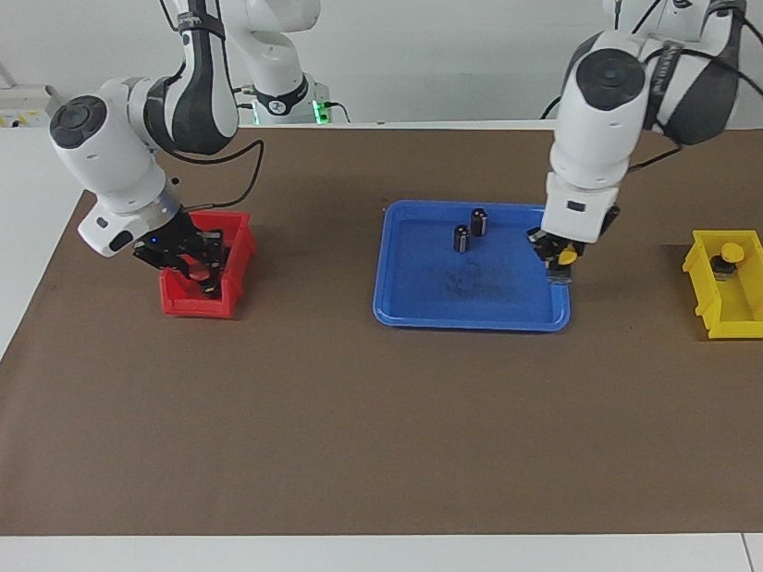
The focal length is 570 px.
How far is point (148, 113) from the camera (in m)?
0.716
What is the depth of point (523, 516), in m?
0.796
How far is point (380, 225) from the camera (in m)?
1.078
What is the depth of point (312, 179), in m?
1.154
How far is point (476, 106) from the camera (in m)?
2.023
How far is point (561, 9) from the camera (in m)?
1.719
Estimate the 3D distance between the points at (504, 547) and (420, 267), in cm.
47.0
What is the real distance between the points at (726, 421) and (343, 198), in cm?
77.9
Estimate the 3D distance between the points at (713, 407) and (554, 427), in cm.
25.3
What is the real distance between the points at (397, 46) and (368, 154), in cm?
74.5
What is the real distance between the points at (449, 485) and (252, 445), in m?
0.300
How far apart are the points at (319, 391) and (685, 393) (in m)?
0.582
